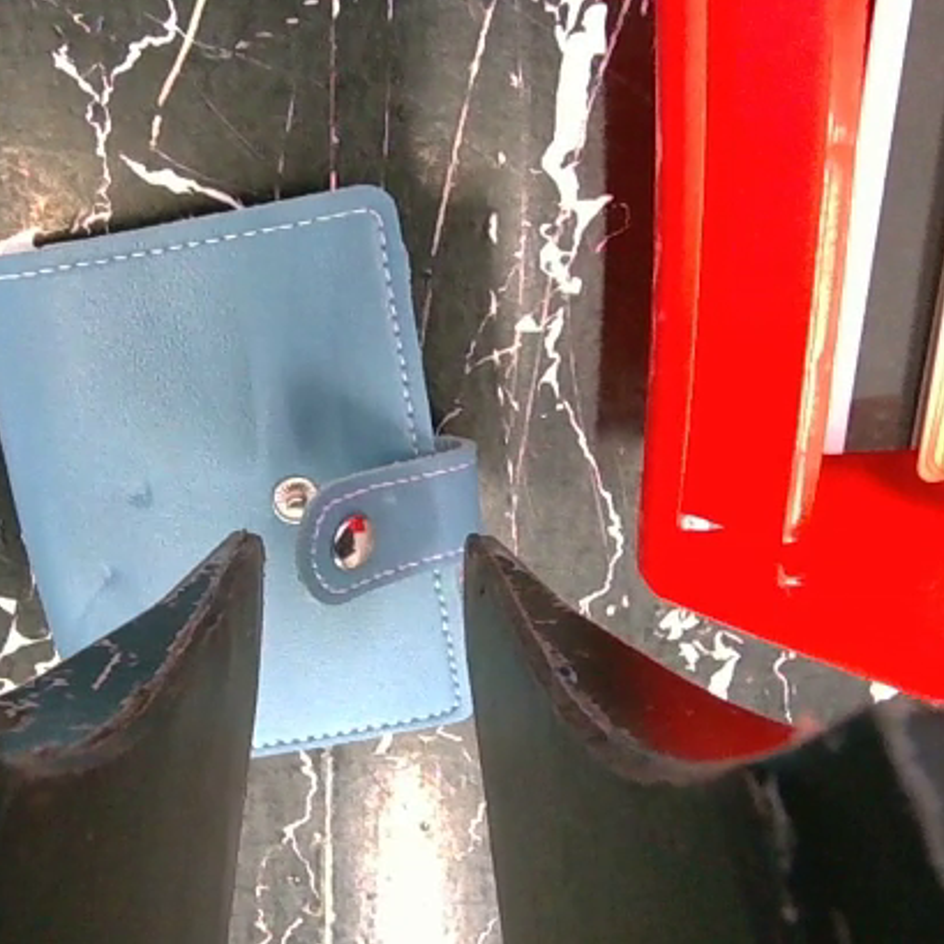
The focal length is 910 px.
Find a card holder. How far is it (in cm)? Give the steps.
Position in the image: (206, 377)
Edge pixels: (22, 527), (464, 441)
Span in pixels = √((464 − 22)² + (527 − 441)²) = 450 px
Real span ≈ 8.2 cm
Depth = focal length × real span ÷ span in pixels = 910 × 8.2 ÷ 450 = 16.6 cm
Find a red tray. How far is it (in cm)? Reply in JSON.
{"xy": [938, 592], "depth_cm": 14.1}
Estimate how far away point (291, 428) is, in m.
0.158
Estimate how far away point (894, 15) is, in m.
0.136
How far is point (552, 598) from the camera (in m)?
0.114
